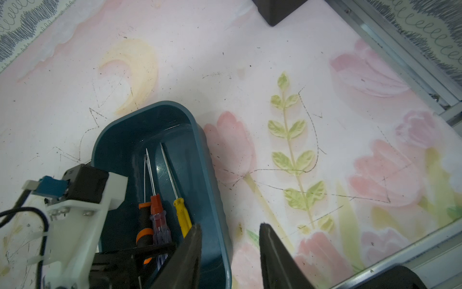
The fingertips would come level with the yellow plastic-handled screwdriver after a forward move of 11.0 centimetres.
Aligning the TCP with the yellow plastic-handled screwdriver requires a shift to the left.
